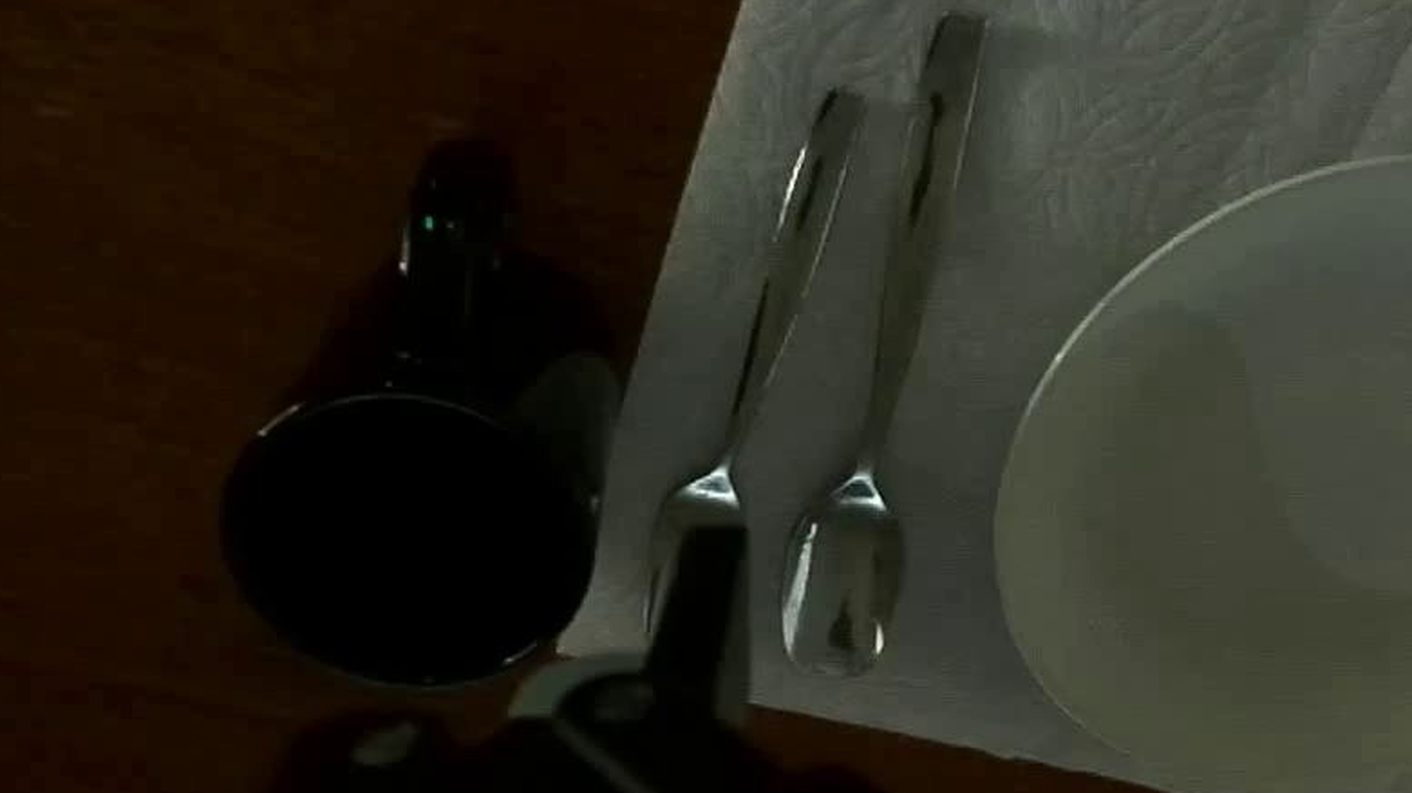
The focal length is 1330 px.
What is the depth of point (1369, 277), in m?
0.374
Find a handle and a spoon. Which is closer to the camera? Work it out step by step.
Handle: pixel (458, 201), depth ≈ 30.0 cm
Spoon: pixel (845, 562), depth ≈ 41.3 cm
Compare the depths: 30.0 < 41.3
Answer: handle
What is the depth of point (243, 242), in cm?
36.0
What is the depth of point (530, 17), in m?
0.339
